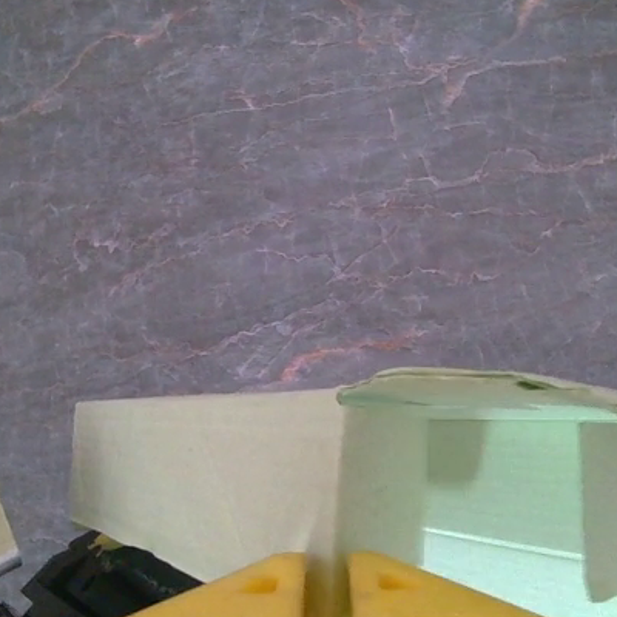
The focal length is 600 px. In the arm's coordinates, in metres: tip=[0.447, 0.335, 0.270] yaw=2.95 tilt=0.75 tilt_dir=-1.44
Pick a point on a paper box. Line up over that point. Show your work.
Paper box: at (202, 465)
Going straight down, the gripper lands at: (455, 524)
Error right in the image ~ -0.037 m
Error up in the image ~ 0.019 m
Image right, in the arm's axes = (cos(yaw), sin(yaw)) = (cos(2.95), sin(2.95)) = (-0.982, 0.190)
Image up, in the arm's axes = (-sin(yaw), cos(yaw)) = (-0.190, -0.982)
Move = error right * image right + error up * image up = -0.037 * (-0.982, 0.190) + 0.019 * (-0.190, -0.982) = (0.033, -0.026) m
New position = tip + move = (0.447, 0.335) + (0.033, -0.026) = (0.480, 0.309) m
Distance to move = sqrt(0.033**2 + (-0.026)**2) = 0.042 m
Lined up already (within 0.02 m)? 0.042 >= 0.02, so no
